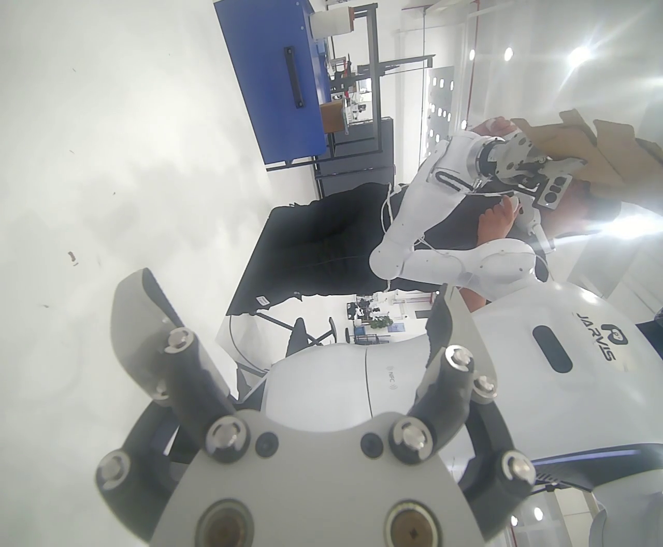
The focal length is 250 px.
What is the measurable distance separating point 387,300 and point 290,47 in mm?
5700

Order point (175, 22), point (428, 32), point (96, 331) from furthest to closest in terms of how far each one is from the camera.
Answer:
point (428, 32) → point (175, 22) → point (96, 331)

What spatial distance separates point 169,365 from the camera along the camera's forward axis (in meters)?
0.07

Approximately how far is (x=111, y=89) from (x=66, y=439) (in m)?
0.32

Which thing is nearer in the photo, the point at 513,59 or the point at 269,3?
the point at 269,3

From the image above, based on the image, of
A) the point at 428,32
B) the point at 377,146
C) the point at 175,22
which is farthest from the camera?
the point at 428,32

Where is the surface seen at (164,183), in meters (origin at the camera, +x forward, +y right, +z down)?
(0.300, -0.196, -0.111)

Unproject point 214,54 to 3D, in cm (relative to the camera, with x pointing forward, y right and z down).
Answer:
(43.2, -19.9, -40.5)

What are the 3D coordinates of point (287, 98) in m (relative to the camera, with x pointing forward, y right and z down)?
(0.658, -0.095, -0.477)

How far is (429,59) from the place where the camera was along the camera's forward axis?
2.94m

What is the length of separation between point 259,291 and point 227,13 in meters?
0.79

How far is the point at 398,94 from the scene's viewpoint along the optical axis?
548.6 cm

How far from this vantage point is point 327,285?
90.5cm

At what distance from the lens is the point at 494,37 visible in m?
4.54

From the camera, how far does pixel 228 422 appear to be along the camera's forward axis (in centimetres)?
5.9

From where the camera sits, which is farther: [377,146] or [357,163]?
[357,163]

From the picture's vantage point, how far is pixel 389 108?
5631 mm

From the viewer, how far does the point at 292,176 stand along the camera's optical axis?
351.3 cm

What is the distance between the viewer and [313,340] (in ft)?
6.63

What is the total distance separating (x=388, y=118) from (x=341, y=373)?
4741 mm

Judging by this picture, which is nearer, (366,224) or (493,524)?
(493,524)

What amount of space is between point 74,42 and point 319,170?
5.08 metres

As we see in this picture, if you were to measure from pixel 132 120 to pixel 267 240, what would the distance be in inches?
27.16
